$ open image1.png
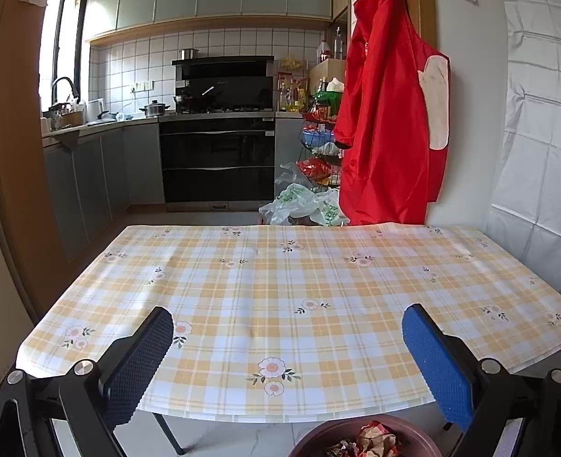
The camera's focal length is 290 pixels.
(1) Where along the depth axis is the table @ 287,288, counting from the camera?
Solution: roughly 56.7 cm
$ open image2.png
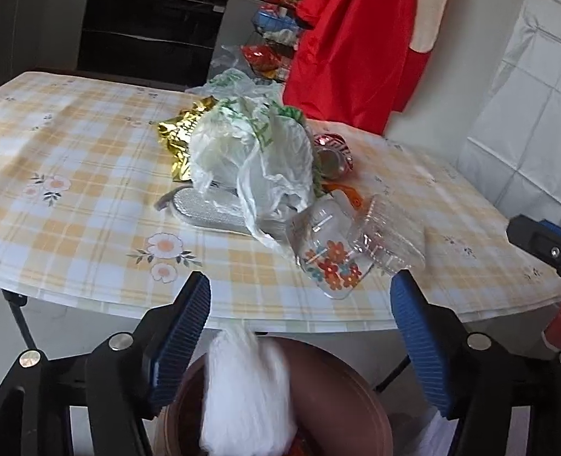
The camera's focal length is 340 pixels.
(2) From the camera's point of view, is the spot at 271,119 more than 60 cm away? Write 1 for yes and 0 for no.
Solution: 0
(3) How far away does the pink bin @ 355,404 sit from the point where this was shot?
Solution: roughly 39.7 cm
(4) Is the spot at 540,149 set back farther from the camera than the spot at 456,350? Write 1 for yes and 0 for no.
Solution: 1
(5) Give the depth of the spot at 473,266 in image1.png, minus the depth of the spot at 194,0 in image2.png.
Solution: -100.1 cm
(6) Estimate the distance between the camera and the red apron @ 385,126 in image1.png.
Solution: roughly 73.2 cm
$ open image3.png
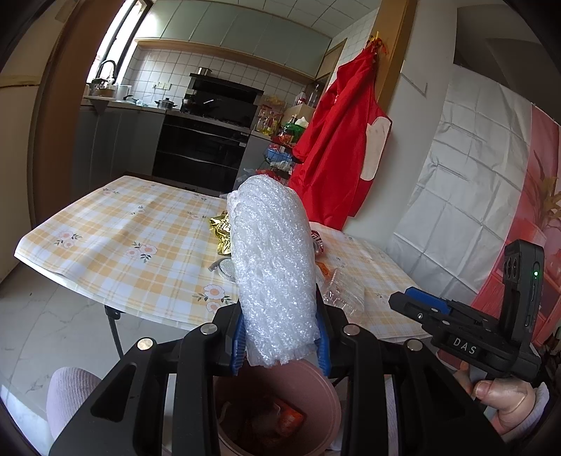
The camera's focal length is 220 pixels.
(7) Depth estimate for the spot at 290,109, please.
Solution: roughly 204.4 cm
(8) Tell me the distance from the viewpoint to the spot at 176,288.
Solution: roughly 33.4 cm
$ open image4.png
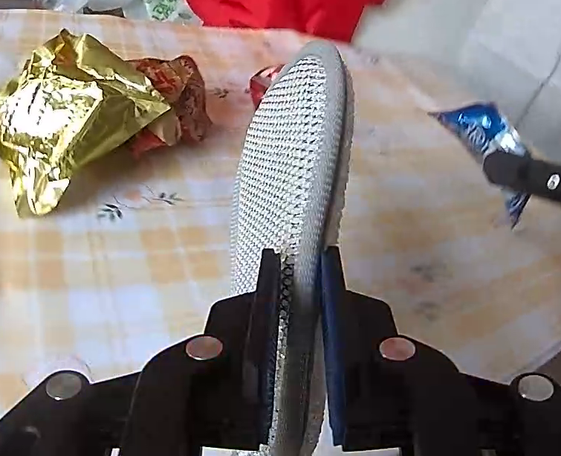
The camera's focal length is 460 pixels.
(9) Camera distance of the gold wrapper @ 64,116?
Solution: roughly 28.6 cm
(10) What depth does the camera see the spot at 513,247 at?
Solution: roughly 45.3 cm
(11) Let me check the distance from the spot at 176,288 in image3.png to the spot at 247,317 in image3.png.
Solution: roughly 29.5 cm
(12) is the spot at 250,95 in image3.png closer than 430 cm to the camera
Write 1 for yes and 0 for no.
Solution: 1
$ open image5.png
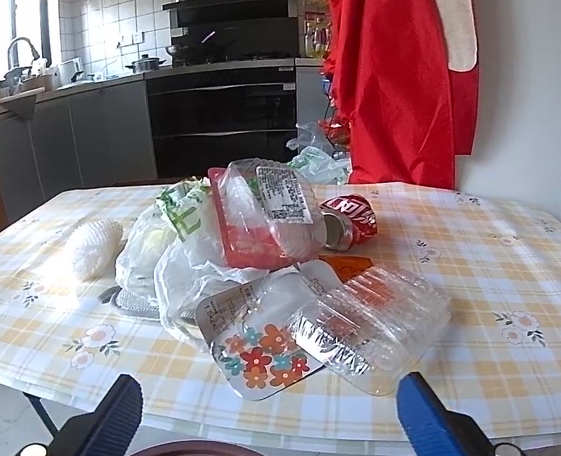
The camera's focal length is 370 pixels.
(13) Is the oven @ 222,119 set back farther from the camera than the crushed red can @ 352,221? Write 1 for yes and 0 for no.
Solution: 1
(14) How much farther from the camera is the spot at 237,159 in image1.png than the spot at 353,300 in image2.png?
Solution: 177.4 cm
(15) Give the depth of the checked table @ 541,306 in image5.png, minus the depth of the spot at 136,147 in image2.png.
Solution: -9.8 cm
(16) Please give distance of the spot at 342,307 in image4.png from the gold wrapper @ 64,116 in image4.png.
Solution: roughly 26.8 cm
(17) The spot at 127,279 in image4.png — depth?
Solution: roughly 28.3 cm
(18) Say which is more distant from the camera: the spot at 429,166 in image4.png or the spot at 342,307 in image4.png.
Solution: the spot at 429,166 in image4.png
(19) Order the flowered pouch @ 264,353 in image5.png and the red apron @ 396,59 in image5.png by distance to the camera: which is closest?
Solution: the flowered pouch
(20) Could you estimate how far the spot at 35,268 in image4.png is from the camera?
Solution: roughly 26.0 cm
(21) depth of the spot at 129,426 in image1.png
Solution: roughly 63.9 cm
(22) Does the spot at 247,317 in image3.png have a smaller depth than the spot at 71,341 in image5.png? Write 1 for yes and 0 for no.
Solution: 1
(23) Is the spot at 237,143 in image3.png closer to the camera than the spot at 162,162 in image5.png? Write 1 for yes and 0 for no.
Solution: 1
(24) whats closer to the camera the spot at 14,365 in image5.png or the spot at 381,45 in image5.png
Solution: the spot at 14,365 in image5.png
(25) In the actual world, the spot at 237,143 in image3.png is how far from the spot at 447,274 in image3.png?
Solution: roughly 202.3 cm
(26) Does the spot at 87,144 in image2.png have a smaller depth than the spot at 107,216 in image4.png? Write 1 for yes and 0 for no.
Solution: 0
